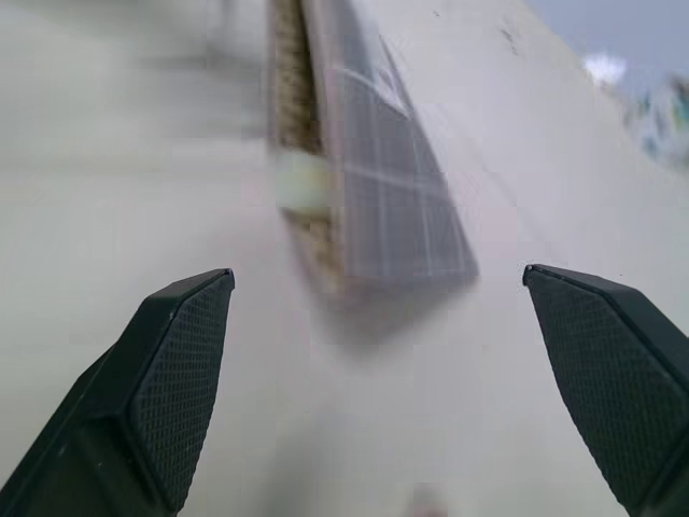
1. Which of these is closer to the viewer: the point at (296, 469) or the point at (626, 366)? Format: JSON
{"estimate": "point at (626, 366)"}
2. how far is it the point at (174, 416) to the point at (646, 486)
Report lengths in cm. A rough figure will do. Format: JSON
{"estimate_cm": 7}
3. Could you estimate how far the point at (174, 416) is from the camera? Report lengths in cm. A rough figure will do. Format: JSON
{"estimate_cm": 7}
